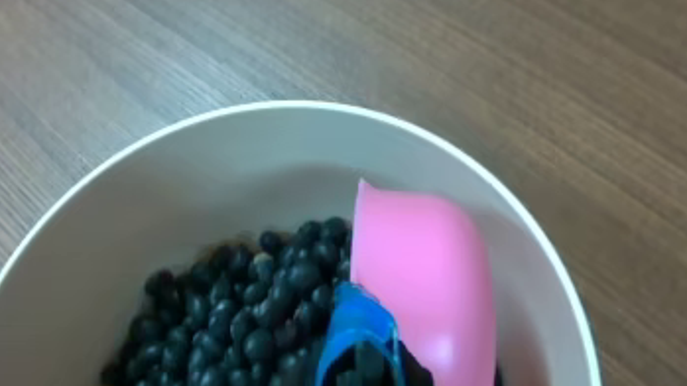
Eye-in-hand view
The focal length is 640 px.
Prompt: Which object, pixel (x=111, y=221) or pixel (x=455, y=109), has more distance to the camera?
[A] pixel (x=111, y=221)
[B] pixel (x=455, y=109)
Response: B

Prompt: Which object, pixel (x=512, y=184) or pixel (x=331, y=119), has more distance to the camera?
[A] pixel (x=512, y=184)
[B] pixel (x=331, y=119)
Response: A

Prompt: Which object, pixel (x=424, y=375) or pixel (x=508, y=42), has more distance to the camera?
[A] pixel (x=508, y=42)
[B] pixel (x=424, y=375)
Response: A

Prompt: Depth to pixel (x=485, y=99), please.
[A] 31 centimeters
[B] 54 centimeters
[C] 165 centimeters
[D] 94 centimeters
Response: A

Prompt: How far is pixel (x=508, y=42) located from pixel (x=331, y=119)?
[A] 16 centimeters
[B] 7 centimeters
Response: A

Prompt: I'd like to know the distance between pixel (x=512, y=184) and pixel (x=424, y=375).
[A] 22 centimeters
[B] 14 centimeters
Response: A

